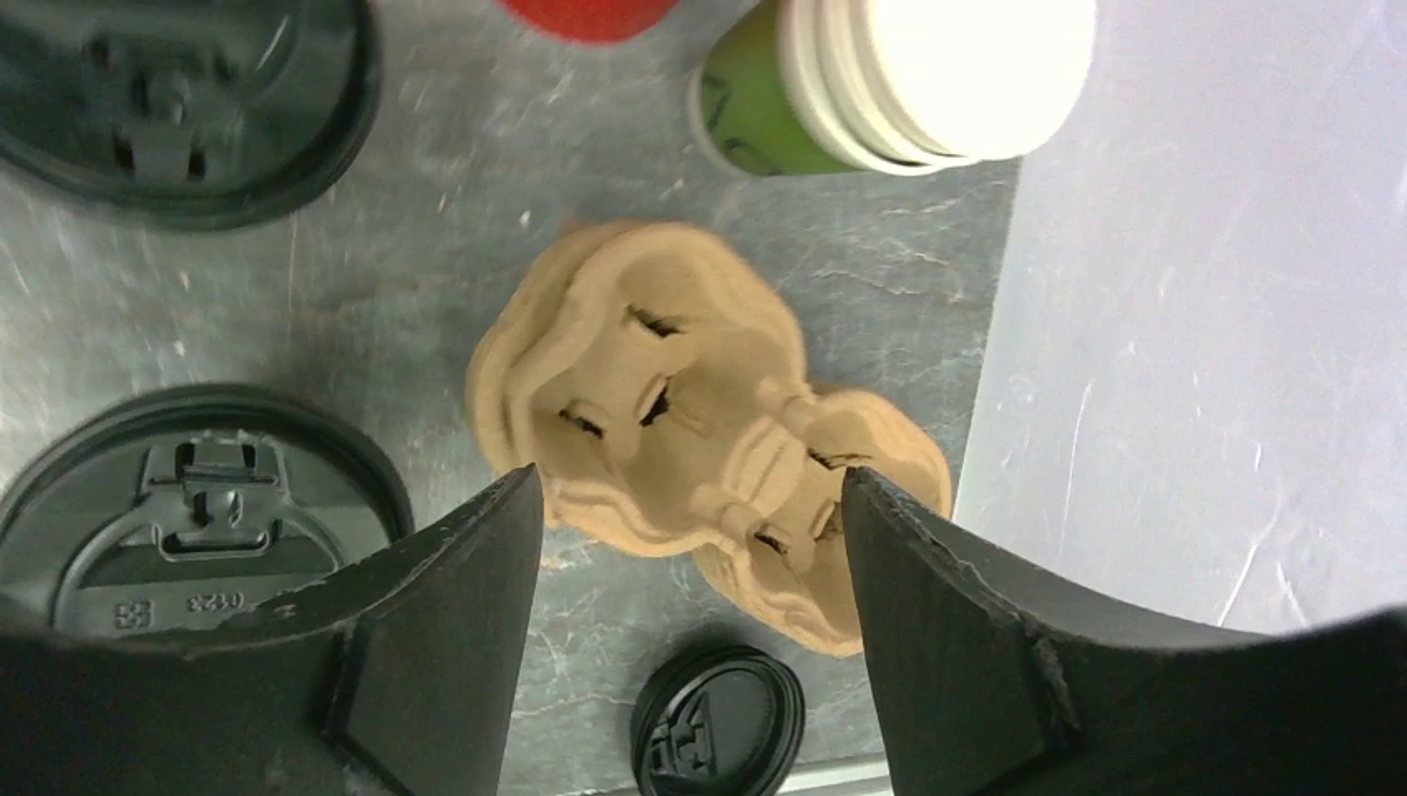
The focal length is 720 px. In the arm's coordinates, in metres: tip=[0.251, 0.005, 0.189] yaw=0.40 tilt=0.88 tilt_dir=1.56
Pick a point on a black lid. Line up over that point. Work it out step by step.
Black lid: at (720, 708)
Spot straight below the gripper: (560, 421)
Error right in the image: about 0.094 m
Error up in the image: about -0.158 m
Image right, in the arm's axes = (cos(yaw), sin(yaw)) = (cos(0.40), sin(0.40)) = (0.921, 0.389)
Image up, in the arm's axes = (-sin(yaw), cos(yaw)) = (-0.389, 0.921)
Move = error right * image right + error up * image up = 0.094 * (0.921, 0.389) + (-0.158) * (-0.389, 0.921) = (0.148, -0.109) m
New position = tip + move = (0.251, 0.005) + (0.148, -0.109) = (0.399, -0.104) m
Distance to move = sqrt(0.148^2 + (-0.109)^2) = 0.184 m
Lined up before moving (within 0.02 m)? 0.184 >= 0.02, so no
